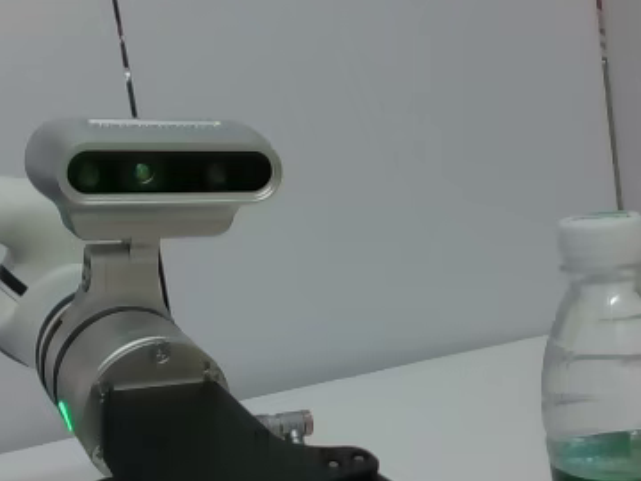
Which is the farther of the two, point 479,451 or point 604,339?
point 479,451

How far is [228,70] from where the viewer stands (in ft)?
2.898

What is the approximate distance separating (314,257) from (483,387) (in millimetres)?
183

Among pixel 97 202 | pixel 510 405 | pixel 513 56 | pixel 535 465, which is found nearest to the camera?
pixel 97 202

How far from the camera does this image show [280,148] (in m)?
0.901

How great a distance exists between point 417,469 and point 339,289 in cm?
26.4

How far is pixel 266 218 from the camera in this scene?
0.911 metres

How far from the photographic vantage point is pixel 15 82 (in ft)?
2.787

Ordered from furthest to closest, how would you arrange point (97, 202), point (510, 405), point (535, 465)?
point (510, 405)
point (535, 465)
point (97, 202)

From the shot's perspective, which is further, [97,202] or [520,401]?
[520,401]

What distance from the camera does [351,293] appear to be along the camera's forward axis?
93.3cm

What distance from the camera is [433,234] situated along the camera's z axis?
3.081 ft

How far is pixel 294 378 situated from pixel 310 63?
27.2cm

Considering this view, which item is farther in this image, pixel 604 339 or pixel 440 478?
pixel 440 478

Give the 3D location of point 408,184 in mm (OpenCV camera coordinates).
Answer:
(76, -48, 928)

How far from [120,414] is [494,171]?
0.619 metres

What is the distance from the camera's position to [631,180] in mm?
951

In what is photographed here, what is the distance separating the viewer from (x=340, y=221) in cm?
92.2

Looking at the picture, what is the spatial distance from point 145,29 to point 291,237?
21.1cm

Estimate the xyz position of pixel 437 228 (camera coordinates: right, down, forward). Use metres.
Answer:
(0.101, -0.010, 0.939)

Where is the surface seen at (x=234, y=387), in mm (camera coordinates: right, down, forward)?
(-75, 127, 928)

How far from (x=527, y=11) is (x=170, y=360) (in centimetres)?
61.7

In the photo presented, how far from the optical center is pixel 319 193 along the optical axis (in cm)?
91.4
